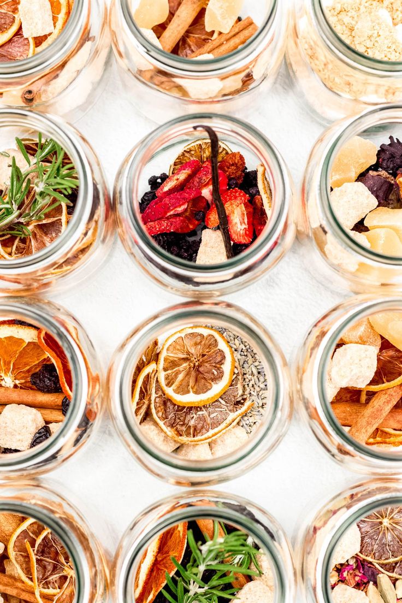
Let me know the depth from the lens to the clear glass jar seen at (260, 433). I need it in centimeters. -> 49.7
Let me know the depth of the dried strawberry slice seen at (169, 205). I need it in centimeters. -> 52.5
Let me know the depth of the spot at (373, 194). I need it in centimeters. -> 53.8
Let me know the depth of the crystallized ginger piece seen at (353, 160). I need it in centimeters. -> 53.8
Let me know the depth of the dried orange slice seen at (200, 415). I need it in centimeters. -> 53.4
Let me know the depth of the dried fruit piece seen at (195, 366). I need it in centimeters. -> 53.2
